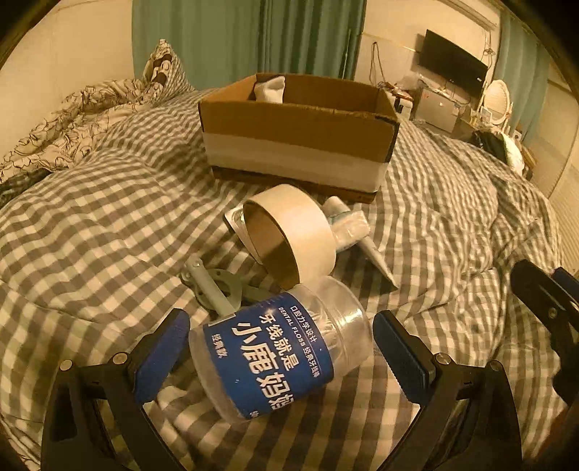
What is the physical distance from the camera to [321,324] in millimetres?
99

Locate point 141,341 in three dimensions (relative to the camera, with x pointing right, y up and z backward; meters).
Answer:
(-0.056, -0.038, -0.071)

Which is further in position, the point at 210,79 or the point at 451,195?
the point at 210,79

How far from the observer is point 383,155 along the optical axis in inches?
7.65

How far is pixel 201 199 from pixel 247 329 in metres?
0.196

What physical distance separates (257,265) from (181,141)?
26.9 centimetres

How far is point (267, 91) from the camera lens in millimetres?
281

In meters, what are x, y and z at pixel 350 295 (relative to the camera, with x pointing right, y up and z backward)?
(0.036, -0.024, -0.112)

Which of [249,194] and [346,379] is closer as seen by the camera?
[346,379]

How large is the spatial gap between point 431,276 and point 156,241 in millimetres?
259

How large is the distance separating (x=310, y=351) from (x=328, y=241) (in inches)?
2.74

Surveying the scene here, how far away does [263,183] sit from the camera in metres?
0.266

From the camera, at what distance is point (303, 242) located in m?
0.130

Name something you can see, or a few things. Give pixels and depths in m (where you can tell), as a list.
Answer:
- white tube [380, 261]: 0.167 m
- clear dental floss jar [274, 351]
- foil blister pack [235, 217]: 0.224 m
- white sock [269, 88]: 0.283 m
- wrapped packet [349, 228]: 0.146 m
- open cardboard box [297, 144]: 0.211 m

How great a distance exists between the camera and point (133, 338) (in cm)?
11.2

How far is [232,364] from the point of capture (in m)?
0.084

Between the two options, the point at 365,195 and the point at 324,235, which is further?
the point at 365,195

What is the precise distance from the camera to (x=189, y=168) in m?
0.281
